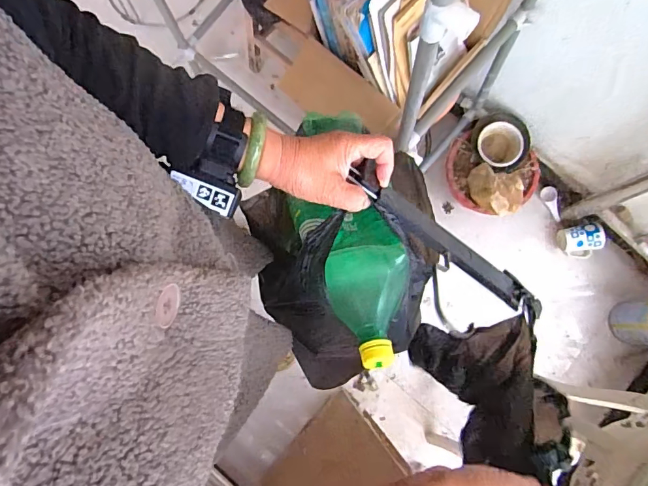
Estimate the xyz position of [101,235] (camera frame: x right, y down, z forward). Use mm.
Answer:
(-106, -4, 208)

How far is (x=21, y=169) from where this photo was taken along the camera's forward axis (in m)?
0.177

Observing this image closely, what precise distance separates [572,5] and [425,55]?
57.3 centimetres

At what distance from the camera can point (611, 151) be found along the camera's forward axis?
112.9 centimetres

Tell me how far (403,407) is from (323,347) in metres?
0.783

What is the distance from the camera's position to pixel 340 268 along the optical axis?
430 millimetres

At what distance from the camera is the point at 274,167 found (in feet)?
1.354

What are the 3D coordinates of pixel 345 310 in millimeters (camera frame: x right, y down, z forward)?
(21, 66, 427)

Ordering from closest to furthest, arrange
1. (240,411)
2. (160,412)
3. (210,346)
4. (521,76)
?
1. (160,412)
2. (210,346)
3. (240,411)
4. (521,76)

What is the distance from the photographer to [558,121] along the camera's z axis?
1.158 metres

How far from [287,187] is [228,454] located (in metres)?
1.135

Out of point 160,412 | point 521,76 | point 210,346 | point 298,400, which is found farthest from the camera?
point 298,400

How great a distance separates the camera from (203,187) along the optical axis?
40.9 centimetres

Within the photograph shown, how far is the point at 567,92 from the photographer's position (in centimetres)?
107.8

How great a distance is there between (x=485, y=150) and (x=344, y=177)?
902 mm

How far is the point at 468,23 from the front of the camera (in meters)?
0.459

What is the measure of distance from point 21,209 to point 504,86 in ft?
3.973

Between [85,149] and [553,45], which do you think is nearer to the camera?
[85,149]

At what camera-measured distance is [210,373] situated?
256 mm

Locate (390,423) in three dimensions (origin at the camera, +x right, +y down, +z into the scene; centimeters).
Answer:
(18.7, 50.5, 122.3)

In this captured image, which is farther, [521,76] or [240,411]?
[521,76]

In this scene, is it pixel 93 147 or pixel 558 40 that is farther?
pixel 558 40

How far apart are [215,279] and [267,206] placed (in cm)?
30.8
